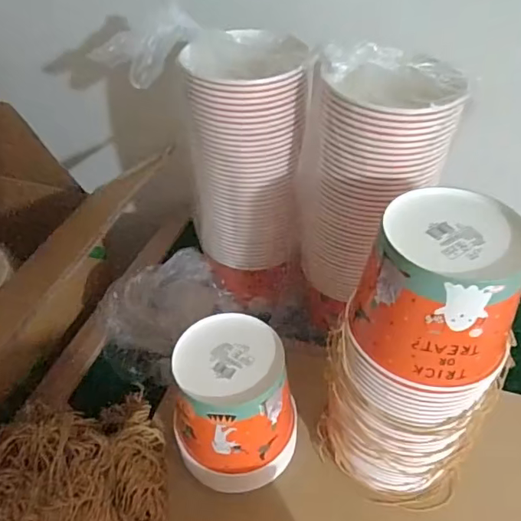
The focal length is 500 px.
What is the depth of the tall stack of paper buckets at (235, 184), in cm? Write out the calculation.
Endpoints: (244, 29), (244, 305)
Physical size: about 40.1 cm
Size in the image = 305 - 29 = 276 px
Distance = focal length * physical size / size in the image = 500 * 40.1 / 276 = 72.6 cm
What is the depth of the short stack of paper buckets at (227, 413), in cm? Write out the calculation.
Endpoints: (233, 313), (233, 492)
Physical size: about 22.7 cm
Size in the image = 492 - 313 = 179 px
Distance = focal length * physical size / size in the image = 500 * 22.7 / 179 = 63.4 cm
